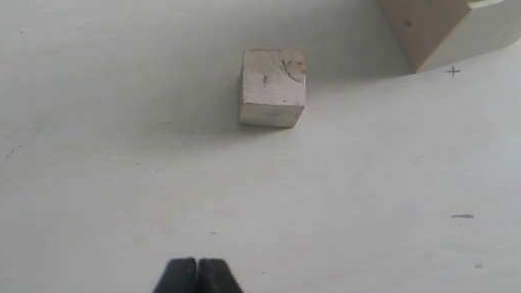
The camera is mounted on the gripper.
the smallest cube width, estimated - 0.040 meters
depth to the smallest cube - 0.318 meters
